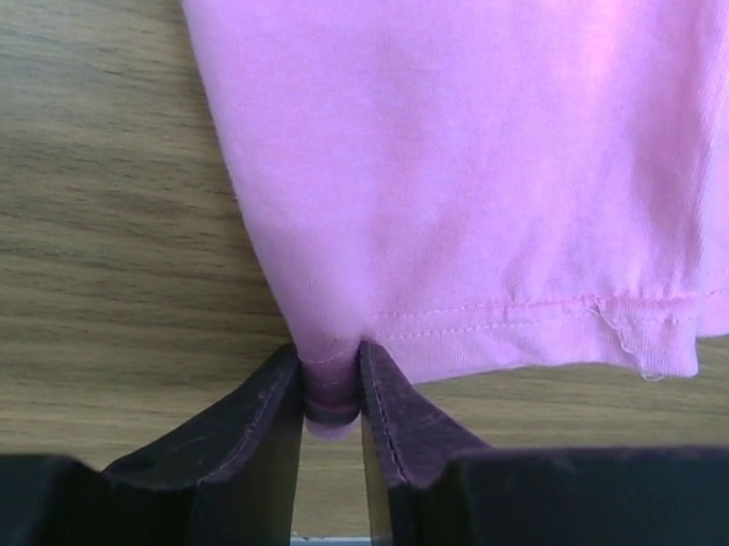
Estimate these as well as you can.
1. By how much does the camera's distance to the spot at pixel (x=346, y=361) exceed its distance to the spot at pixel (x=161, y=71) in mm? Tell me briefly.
Around 26mm, I think.
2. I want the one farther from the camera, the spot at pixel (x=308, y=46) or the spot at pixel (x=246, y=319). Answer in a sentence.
That's the spot at pixel (x=246, y=319).
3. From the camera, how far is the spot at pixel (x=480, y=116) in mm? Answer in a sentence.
I'd estimate 129mm.
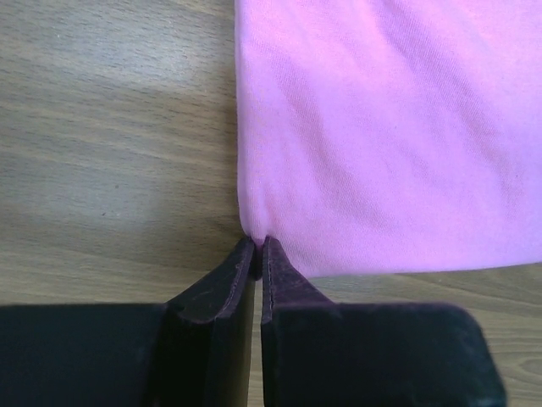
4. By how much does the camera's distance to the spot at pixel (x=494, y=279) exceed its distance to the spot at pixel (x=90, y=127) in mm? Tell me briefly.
Around 61mm, I think.
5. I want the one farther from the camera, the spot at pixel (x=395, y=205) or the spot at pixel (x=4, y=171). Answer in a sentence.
That's the spot at pixel (x=395, y=205).
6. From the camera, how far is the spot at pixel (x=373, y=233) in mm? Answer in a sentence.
I'd estimate 155mm.
